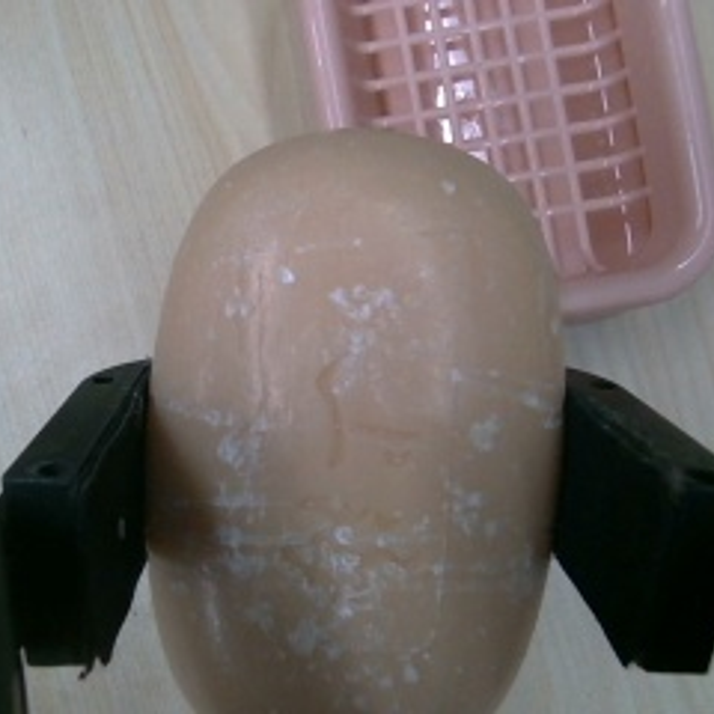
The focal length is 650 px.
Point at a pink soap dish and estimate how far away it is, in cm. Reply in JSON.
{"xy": [548, 81], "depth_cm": 15.6}
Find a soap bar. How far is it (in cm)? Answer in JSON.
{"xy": [361, 352], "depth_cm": 6.9}
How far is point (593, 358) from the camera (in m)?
0.173
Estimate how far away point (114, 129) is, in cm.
17.8
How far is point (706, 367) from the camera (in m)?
0.172
